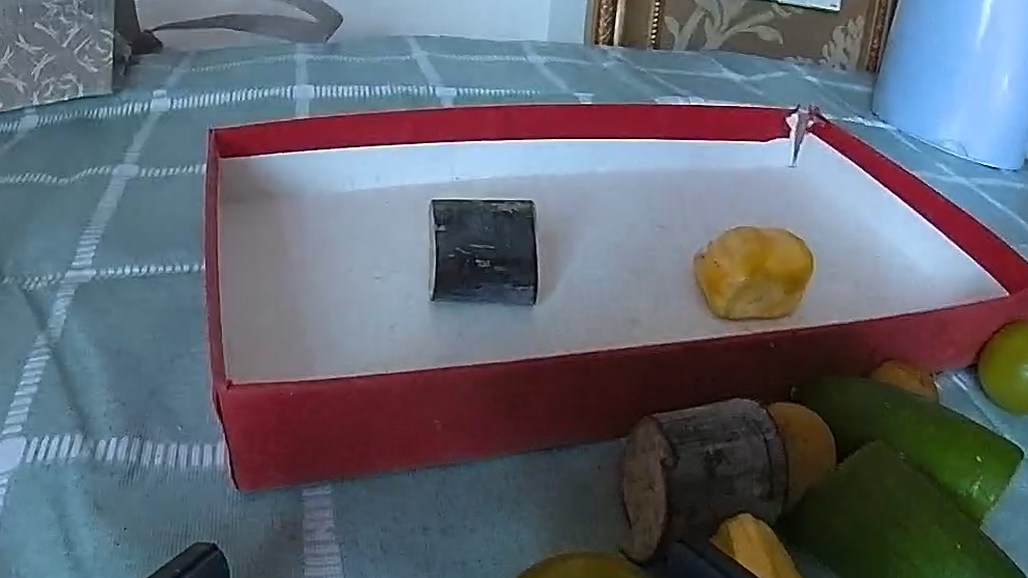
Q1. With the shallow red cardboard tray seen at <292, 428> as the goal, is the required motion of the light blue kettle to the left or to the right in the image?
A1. Left

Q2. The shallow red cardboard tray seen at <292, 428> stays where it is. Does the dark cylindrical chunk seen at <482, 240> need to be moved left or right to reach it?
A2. Left

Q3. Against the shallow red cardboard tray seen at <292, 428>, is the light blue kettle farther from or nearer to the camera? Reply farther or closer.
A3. Farther

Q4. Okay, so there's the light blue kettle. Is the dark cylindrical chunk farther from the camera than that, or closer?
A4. Closer

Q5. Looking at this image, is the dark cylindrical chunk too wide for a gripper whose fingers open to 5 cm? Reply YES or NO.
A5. NO

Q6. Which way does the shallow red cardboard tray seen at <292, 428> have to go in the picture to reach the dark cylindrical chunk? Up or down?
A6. Up

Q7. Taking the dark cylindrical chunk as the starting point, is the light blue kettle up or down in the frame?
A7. Up

